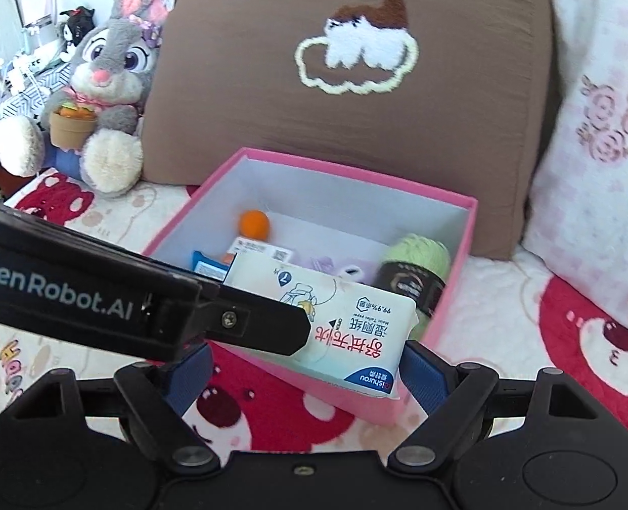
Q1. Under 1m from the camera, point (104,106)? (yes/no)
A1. yes

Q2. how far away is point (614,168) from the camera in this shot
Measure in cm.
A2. About 26.0cm.

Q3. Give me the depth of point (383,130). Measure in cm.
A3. Looks like 37.2cm.

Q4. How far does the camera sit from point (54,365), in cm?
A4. I'd estimate 39.5cm.

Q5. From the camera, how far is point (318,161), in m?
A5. It's roughly 0.404m from the lens.

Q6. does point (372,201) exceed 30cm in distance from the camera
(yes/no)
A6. yes

